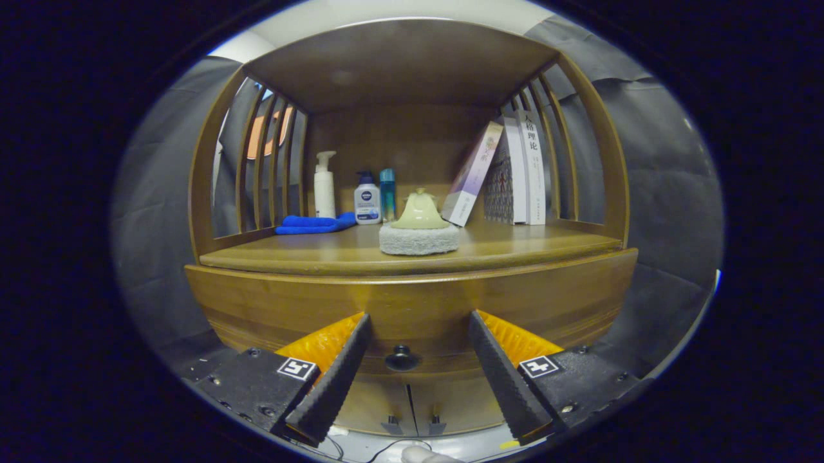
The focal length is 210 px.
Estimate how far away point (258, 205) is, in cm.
28.2
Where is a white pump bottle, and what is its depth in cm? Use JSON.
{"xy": [324, 185], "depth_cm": 40.1}
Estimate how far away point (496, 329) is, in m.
0.110
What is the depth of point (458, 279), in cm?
13.6
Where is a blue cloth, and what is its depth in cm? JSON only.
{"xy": [299, 226], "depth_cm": 34.6}
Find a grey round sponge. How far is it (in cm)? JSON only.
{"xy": [404, 242], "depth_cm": 16.7}
